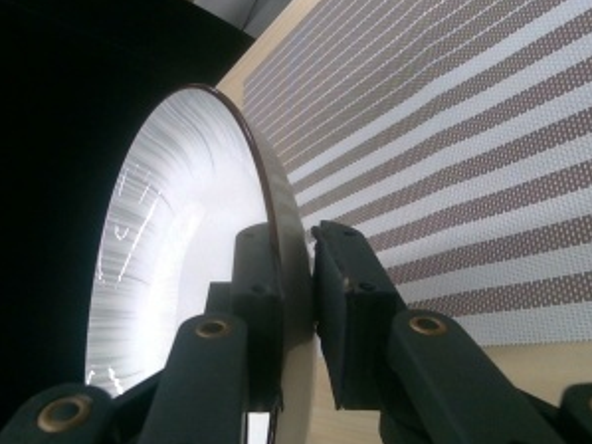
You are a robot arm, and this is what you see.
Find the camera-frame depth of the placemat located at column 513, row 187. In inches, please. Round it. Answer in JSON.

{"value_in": 8}

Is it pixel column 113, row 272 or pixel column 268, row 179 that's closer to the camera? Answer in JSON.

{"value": "pixel column 268, row 179"}

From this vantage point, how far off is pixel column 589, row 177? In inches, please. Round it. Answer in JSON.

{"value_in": 7}

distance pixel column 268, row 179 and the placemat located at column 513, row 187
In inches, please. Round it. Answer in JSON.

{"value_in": 6}

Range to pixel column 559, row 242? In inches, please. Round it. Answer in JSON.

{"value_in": 8}

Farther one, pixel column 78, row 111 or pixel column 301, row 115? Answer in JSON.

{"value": "pixel column 78, row 111"}

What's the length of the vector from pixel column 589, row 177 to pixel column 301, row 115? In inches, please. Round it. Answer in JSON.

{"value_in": 9}

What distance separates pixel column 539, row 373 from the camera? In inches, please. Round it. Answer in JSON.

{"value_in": 7}

